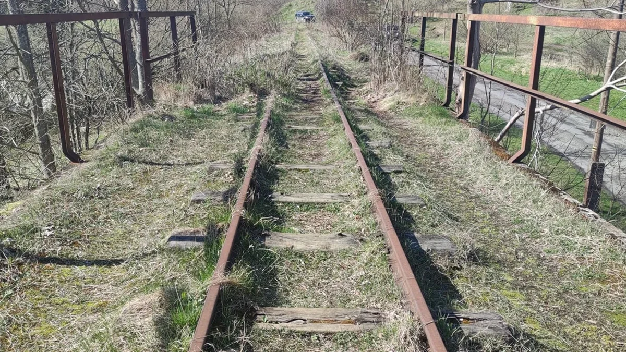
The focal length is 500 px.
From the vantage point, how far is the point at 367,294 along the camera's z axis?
11.1 ft

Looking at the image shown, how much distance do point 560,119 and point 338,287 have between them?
26.0 feet

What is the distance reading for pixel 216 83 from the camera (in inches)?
429

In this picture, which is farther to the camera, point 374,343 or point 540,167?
point 540,167

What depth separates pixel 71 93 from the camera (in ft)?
31.2

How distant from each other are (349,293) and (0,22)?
3.98m

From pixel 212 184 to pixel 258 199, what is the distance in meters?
0.81

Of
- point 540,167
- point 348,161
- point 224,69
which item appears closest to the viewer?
point 348,161

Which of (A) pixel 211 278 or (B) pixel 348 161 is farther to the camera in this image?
(B) pixel 348 161

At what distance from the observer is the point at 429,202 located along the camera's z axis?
5012 millimetres

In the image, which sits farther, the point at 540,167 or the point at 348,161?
the point at 540,167

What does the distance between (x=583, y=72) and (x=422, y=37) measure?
1893 centimetres

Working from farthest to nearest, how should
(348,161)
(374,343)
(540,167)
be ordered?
(540,167) > (348,161) > (374,343)

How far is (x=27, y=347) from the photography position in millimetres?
2871

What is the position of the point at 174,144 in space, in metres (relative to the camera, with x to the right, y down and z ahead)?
(-2.00, -0.46, 7.27)

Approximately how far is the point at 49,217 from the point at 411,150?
4.73 m

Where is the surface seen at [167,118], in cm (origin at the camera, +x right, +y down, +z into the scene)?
(-251, -99, 868)

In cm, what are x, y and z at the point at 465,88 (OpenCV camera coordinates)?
(257, -148, 848)

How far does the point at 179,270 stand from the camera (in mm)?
3660

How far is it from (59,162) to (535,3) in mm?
8851

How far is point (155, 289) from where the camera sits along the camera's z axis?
3404 mm

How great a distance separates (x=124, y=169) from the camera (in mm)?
5988

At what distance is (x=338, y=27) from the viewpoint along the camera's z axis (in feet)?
83.9
